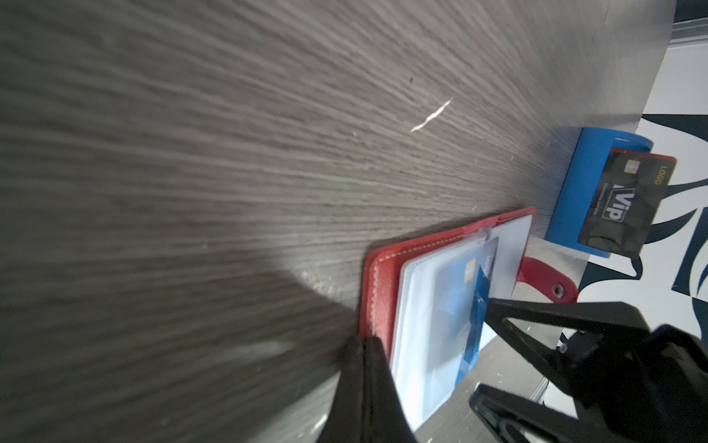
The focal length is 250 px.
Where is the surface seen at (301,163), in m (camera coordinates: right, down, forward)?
(-0.014, -0.012, 0.061)

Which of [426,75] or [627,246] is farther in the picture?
[627,246]

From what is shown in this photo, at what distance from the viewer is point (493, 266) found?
0.141 m

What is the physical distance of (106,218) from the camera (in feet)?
0.137

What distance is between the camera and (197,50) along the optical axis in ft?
0.144

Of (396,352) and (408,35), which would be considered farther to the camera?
(396,352)

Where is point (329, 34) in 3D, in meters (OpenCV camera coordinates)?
(-0.006, -0.040, 0.058)

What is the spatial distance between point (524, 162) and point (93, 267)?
0.192 meters

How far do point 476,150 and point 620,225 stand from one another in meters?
0.212

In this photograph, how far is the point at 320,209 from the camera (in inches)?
2.69

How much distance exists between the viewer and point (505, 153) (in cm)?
13.4

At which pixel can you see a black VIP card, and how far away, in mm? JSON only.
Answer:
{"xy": [617, 203], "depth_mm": 219}

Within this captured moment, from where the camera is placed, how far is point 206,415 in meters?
0.063

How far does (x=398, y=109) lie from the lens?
0.077 metres

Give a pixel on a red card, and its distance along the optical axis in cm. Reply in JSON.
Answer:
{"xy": [625, 151], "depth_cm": 21.6}

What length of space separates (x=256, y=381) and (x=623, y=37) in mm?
395

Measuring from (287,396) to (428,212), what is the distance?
0.079 m

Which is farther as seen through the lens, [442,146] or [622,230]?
[622,230]

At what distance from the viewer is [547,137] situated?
17.0 cm

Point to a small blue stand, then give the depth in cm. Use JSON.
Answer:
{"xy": [574, 192], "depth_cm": 22.7}
